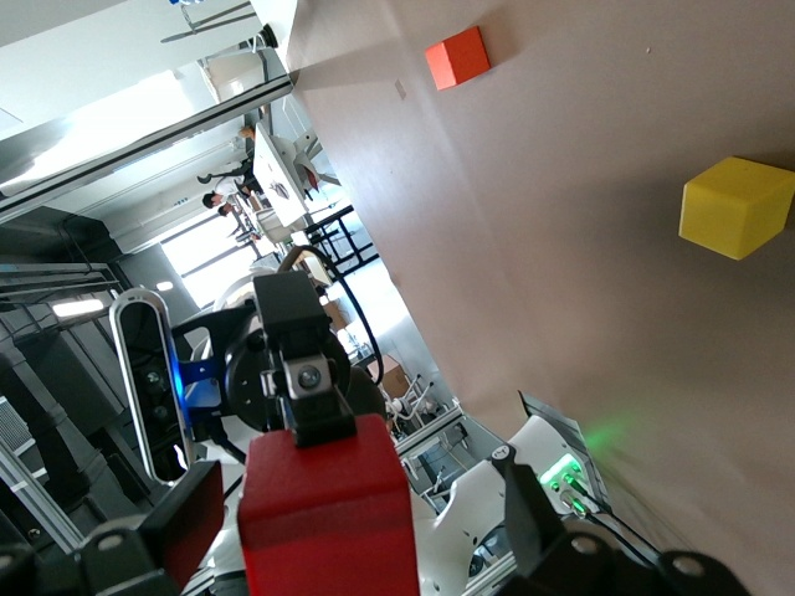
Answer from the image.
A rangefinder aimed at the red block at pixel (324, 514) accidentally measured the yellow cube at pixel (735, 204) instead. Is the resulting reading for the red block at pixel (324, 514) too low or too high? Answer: Too high
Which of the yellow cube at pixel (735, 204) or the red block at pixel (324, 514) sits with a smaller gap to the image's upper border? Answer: The yellow cube
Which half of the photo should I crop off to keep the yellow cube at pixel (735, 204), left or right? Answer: Left
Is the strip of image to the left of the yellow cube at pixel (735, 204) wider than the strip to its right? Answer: Yes
